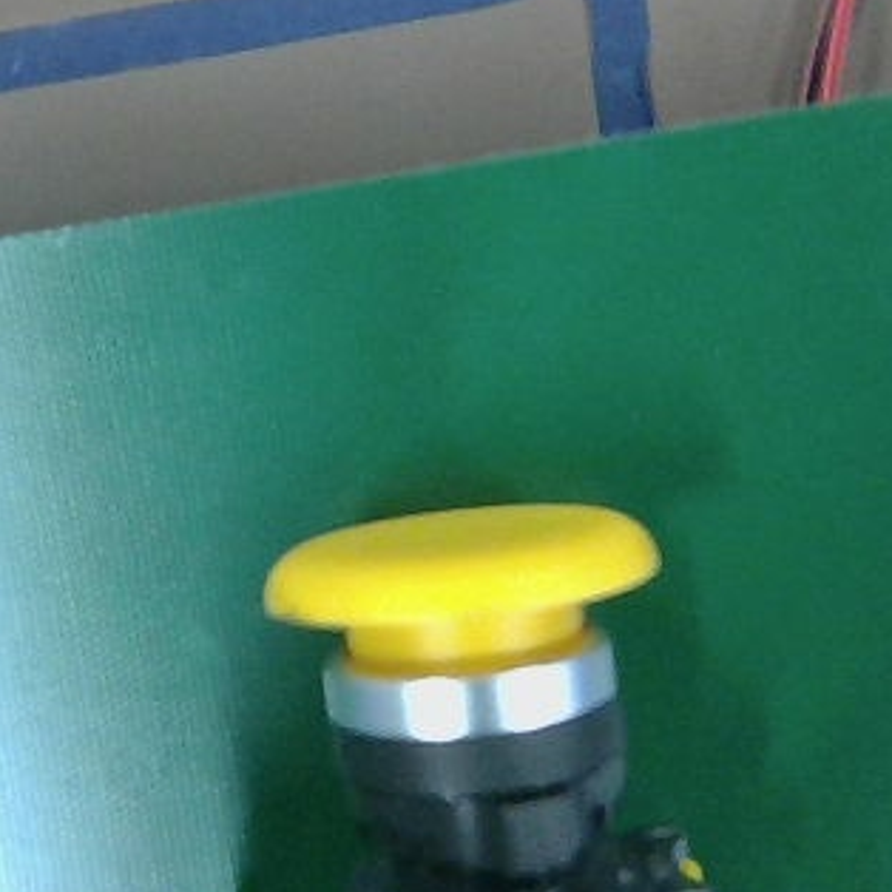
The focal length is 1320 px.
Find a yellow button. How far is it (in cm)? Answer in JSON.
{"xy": [484, 589], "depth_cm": 13.0}
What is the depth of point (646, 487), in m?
0.154
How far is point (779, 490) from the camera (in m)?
0.153
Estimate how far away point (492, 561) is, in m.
0.131
